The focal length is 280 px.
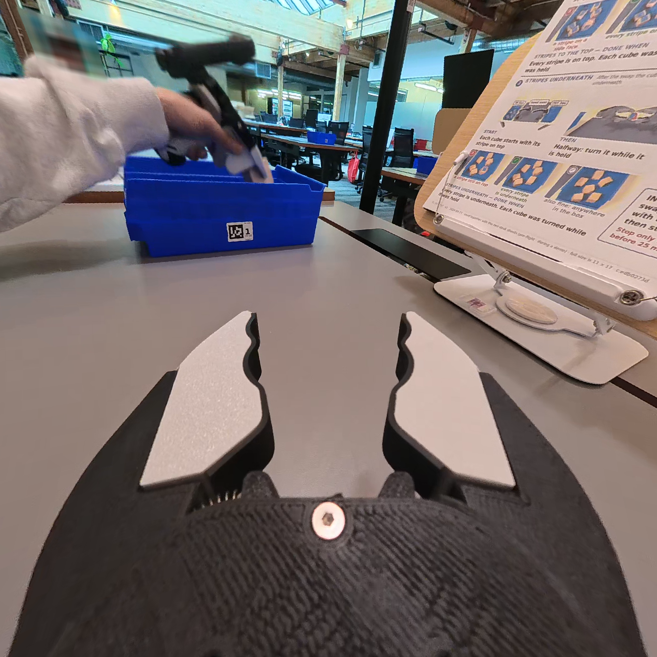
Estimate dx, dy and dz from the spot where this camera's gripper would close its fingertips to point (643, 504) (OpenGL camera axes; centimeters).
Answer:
(20.8, -12.4, -3.8)

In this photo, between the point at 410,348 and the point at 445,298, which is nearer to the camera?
the point at 410,348

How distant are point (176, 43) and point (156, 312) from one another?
716.6 cm

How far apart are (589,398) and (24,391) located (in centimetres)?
47.2

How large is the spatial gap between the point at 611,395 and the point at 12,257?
0.702 m

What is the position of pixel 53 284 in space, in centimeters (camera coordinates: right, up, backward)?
(-31.3, 5.0, -31.4)

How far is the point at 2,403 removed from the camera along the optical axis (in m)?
0.190

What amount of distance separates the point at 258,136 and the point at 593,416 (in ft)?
14.998

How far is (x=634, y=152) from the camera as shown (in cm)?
22.7

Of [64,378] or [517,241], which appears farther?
[517,241]

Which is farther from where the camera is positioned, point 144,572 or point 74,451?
point 74,451

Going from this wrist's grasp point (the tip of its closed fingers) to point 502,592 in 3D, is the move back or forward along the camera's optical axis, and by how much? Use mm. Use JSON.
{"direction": "back", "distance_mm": 103}

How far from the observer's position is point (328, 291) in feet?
1.232

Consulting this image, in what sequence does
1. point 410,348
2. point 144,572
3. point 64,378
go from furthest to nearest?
point 64,378 → point 410,348 → point 144,572

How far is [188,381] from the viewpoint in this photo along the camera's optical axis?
85 millimetres

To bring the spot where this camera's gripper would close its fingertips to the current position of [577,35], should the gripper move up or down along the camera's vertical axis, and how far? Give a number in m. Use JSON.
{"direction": "up", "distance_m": 0.287}

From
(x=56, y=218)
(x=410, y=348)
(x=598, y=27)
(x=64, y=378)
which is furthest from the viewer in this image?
(x=56, y=218)

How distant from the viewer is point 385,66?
0.706 m

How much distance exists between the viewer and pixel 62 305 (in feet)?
0.934

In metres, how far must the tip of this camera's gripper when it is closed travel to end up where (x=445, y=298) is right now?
0.306

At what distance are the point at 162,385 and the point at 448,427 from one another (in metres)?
0.083

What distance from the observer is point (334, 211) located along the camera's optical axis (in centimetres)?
74.5

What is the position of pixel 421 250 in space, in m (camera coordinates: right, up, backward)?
(0.188, 0.159, -0.560)

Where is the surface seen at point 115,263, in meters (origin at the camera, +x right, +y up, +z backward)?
(-0.287, 0.087, -0.371)

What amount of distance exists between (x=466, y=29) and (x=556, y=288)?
7476 millimetres

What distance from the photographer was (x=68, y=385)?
8.19 inches

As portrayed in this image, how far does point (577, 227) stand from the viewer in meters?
0.242
